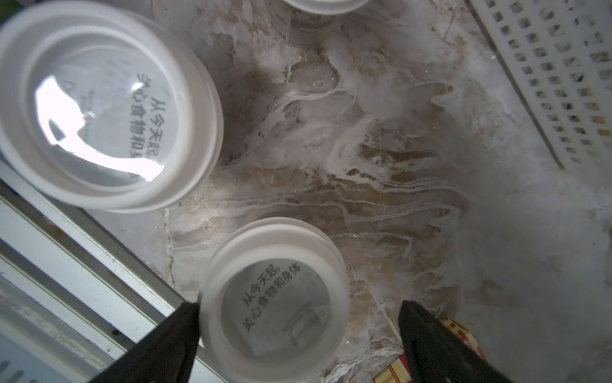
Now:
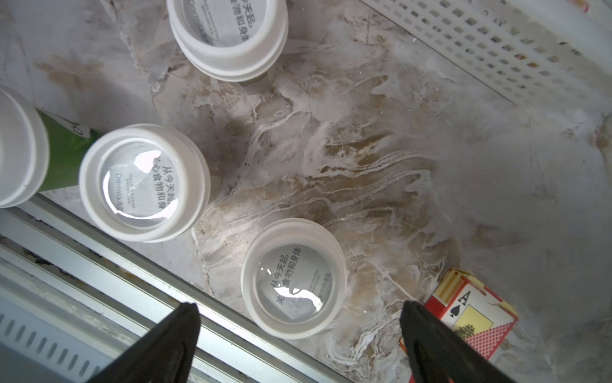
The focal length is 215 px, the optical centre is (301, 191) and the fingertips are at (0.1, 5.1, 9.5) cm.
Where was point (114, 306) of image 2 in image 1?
[23, 268]
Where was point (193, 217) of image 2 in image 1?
[183, 191]
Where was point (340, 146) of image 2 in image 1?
[378, 151]
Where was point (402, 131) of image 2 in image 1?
[448, 157]
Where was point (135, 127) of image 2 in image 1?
[128, 15]
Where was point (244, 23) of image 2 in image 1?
out of view
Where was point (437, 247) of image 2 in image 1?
[440, 292]
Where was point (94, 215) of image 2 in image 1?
[3, 138]
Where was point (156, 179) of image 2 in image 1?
[136, 113]
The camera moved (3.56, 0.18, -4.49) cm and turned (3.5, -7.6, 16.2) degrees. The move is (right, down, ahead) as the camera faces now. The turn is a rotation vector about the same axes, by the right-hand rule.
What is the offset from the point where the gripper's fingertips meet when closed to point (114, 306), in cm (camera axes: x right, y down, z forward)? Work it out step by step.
Match in image 1: (23, 268)
Lens distortion: small, but non-square pixels can throw off triangulation
Estimated depth ≈ 21.1 cm
Right of the camera ≈ -18.4 cm
Down from the camera ≈ 10.6 cm
Offset = (right, down, depth) - fingertips = (-18.4, 10.6, 21.1) - (0.1, 5.1, 9.5) = (-18.5, 5.5, 11.6) cm
Would the fingertips close on that exact spot? no
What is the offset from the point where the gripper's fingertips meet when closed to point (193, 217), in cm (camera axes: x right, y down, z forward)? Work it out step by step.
Match in image 1: (183, 191)
Lens distortion: small
Corrected for the turn = (183, 191) rotated by (-3.5, 7.6, -16.2) degrees = (223, 231)
Disparity in x = 223 - 193 = 30 px
Pixels from centre = 223 - 301 = -78 px
Depth = (focal length · move right - pixels from centre · move ahead) / disparity = (215 · 3.56 - (-78) · (-4.49)) / 30 = (765.4 - 350.22) / 30 = 415.18 / 30 = 13.8 cm
Right of the camera = (x - centre x) · depth / focal length = (193 - 301) · 13.8 / 215 = -6.9 cm
Down from the camera = (y - centre y) · depth / focal length = (217 - 191) · 13.8 / 215 = 1.7 cm
Offset = (right, down, depth) - fingertips = (-6.9, 1.7, 13.8) - (0.1, 5.1, 9.5) = (-7.0, -3.4, 4.3) cm
Would the fingertips close on that exact spot? no
